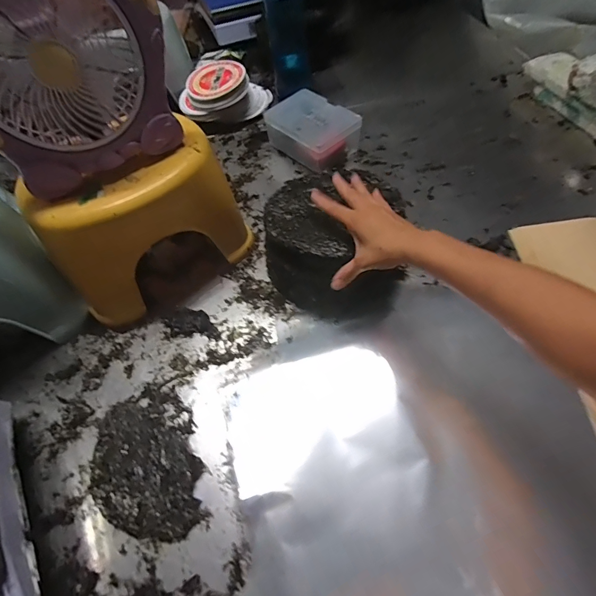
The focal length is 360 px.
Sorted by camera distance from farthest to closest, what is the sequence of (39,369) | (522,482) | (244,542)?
(39,369)
(522,482)
(244,542)

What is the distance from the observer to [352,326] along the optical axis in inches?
21.52

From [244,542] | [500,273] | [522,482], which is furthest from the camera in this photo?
[522,482]

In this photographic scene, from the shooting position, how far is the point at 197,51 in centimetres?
114.3

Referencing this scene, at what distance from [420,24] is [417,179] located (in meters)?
0.885

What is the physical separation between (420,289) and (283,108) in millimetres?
510

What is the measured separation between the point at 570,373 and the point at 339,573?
0.305 meters

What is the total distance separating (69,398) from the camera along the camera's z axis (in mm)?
521

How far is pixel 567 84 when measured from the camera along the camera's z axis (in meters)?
0.793

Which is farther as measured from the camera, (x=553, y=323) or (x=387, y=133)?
(x=387, y=133)

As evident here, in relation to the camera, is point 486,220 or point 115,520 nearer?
point 115,520

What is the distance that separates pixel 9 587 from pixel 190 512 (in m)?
0.168

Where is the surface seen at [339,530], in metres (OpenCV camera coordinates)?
(0.046, 0.261, 0.408)

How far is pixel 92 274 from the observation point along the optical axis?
513 millimetres

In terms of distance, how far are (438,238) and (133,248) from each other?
16.02 inches

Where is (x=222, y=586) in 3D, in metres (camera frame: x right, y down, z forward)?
(-0.080, 0.308, 0.389)

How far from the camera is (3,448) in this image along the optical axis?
0.429 meters

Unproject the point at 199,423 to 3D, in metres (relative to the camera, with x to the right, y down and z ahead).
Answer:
(-0.132, 0.168, 0.488)

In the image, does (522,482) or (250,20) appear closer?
(522,482)

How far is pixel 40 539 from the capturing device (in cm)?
42.3

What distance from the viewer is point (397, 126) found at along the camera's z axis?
33.13 inches

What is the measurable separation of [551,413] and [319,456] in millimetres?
301

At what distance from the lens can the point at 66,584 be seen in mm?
397
